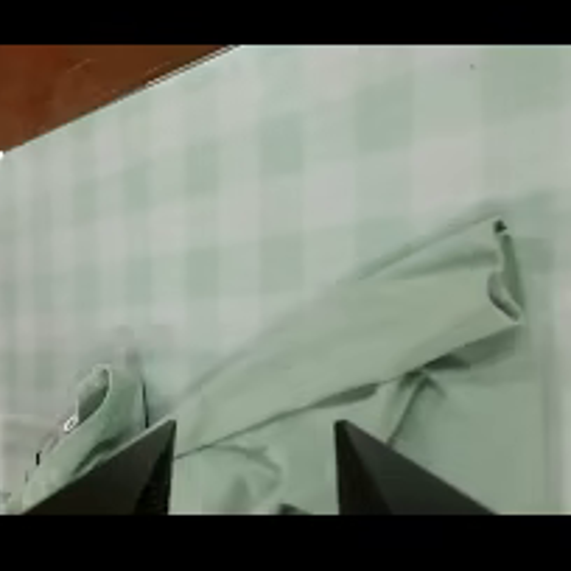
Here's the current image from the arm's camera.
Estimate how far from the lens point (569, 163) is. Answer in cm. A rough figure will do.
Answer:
32 centimeters
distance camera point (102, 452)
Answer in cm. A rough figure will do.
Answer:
51 centimeters
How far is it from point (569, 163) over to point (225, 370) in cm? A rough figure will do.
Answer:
27 centimeters
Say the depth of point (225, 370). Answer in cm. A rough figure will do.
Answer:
47 centimeters
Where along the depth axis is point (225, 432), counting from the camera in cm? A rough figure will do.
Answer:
46 centimeters
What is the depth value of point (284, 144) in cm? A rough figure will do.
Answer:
43 centimeters
